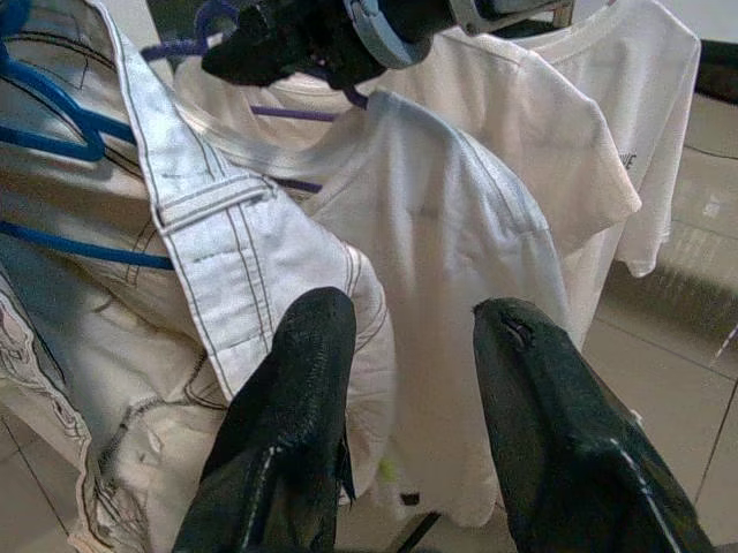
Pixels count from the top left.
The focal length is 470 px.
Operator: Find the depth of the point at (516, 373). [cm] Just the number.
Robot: 7.3
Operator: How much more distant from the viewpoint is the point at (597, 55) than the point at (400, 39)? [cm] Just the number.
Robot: 22.0
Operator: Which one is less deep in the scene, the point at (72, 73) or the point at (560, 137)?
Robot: point at (72, 73)
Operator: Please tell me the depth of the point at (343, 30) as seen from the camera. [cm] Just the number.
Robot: 21.9
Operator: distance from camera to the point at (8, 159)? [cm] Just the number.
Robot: 19.8
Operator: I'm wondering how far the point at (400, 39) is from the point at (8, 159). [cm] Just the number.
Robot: 18.0
